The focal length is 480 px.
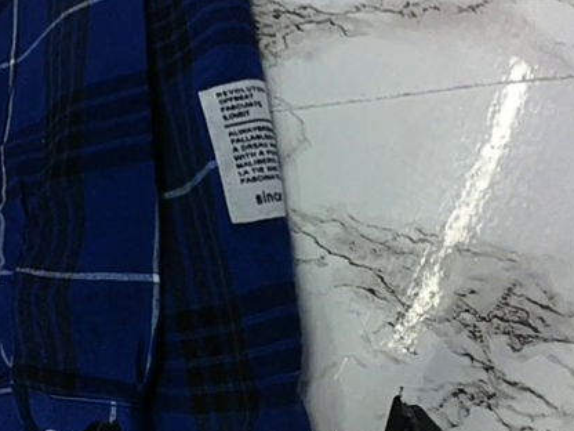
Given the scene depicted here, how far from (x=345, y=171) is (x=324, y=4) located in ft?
0.218

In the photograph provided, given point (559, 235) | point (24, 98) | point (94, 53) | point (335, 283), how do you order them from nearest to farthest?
point (559, 235) < point (335, 283) < point (94, 53) < point (24, 98)

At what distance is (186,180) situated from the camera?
16.7cm

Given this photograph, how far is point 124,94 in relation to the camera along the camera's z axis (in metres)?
0.177

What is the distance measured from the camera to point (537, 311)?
0.431 ft

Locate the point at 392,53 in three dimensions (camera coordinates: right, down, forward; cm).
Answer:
(3.8, -5.6, 15.8)

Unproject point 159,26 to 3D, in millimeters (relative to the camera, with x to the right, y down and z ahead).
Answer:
(-51, -77, 179)

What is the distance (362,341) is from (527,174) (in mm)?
75

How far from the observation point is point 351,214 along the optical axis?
157 mm

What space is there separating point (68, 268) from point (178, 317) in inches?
2.03

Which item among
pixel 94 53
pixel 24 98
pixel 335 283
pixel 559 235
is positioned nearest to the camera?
pixel 559 235

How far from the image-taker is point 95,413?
0.165 metres

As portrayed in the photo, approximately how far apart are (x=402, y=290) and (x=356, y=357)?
2.6 centimetres

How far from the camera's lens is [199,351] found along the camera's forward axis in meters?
0.160

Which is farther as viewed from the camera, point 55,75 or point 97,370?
point 55,75

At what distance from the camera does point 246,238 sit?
0.156 meters

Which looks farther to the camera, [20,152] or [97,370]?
[20,152]

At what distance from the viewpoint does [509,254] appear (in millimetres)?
137

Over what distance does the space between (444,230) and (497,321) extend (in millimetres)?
33

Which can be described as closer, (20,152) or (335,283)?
(335,283)

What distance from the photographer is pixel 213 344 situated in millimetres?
158

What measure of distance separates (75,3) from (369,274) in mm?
178

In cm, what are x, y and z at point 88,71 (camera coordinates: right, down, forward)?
(-8.4, -6.2, 18.4)
